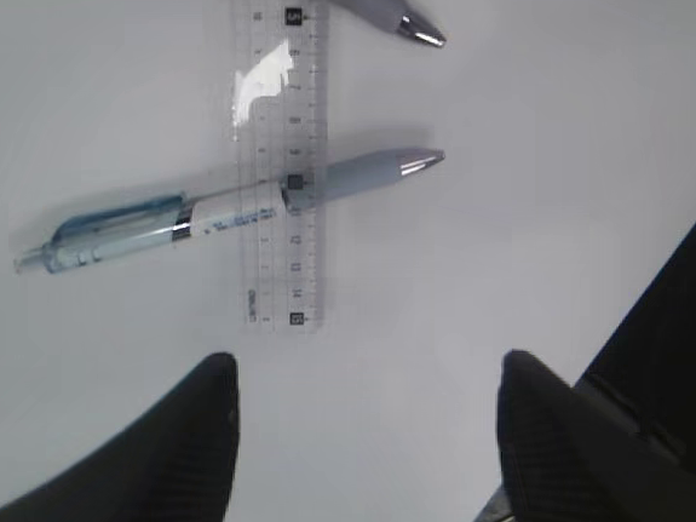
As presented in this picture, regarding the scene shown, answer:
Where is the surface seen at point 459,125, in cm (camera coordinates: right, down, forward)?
(3.7, -4.5, 19.6)

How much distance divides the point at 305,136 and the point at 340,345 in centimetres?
8.1

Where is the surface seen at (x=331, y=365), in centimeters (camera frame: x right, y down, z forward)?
(-0.6, 4.0, 23.0)

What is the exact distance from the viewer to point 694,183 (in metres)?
0.208

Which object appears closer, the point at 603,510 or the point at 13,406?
the point at 603,510

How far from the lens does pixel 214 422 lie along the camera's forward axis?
103 millimetres

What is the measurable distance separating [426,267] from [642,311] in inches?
3.40

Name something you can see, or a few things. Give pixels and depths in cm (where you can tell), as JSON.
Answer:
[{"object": "grey pen", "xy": [387, 9], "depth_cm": 17.5}, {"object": "clear ruler", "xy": [287, 149]}, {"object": "blue pen", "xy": [213, 216], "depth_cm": 19.8}]

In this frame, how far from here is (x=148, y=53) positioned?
0.602ft

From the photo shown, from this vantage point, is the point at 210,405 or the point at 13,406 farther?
the point at 13,406

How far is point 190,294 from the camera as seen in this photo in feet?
0.707

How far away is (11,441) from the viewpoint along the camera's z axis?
236 millimetres

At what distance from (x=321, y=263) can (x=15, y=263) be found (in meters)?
0.105

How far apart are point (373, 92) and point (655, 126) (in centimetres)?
9.7

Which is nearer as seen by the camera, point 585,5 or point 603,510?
point 603,510

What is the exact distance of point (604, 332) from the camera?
0.231 metres

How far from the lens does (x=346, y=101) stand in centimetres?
19.1

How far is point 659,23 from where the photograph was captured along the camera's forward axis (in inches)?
7.34
